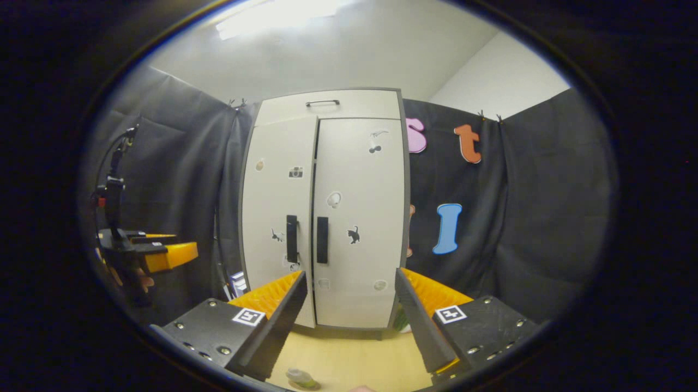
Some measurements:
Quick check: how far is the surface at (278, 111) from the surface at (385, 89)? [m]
Estimated: 0.360 m.
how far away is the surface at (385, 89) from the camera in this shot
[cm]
It's about 46.5 cm away.
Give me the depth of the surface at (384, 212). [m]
The surface at (384, 212) sits about 0.436 m away.
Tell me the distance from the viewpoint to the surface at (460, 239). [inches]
It's 32.0 in away.
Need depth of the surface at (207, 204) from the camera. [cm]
The depth is 59.7 cm.
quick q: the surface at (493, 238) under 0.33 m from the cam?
nope
